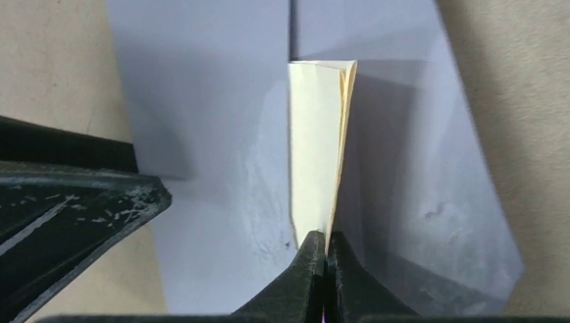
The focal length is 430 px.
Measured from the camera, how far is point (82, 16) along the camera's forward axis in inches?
8.63

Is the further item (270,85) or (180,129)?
(180,129)

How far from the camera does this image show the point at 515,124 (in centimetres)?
11.3

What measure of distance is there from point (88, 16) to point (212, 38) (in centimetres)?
8.1

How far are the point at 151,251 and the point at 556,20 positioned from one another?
204 millimetres

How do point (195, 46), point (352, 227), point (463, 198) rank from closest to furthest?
point (463, 198) < point (352, 227) < point (195, 46)

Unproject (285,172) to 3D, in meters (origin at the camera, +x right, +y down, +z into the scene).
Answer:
(0.001, 0.004, 0.161)

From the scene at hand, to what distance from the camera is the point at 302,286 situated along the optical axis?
10.3 cm

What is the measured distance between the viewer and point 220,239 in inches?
7.54

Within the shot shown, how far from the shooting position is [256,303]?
0.303 ft

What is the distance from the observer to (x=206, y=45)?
174mm

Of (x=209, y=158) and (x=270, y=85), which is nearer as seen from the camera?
(x=270, y=85)

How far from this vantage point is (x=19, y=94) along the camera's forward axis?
0.897ft

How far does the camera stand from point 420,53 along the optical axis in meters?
0.125

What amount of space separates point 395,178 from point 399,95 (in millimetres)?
26

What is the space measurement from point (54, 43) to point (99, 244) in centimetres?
12.6

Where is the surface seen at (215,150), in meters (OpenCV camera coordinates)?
(-0.028, -0.004, 0.182)

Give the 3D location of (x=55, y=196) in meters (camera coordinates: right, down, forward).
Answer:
(-0.078, 0.012, 0.153)

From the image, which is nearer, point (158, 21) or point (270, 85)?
point (270, 85)

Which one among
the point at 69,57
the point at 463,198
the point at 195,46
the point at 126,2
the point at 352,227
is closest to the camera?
the point at 463,198

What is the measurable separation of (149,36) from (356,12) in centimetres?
10.0

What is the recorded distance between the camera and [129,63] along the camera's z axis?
0.671 ft

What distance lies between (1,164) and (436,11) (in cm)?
14.5
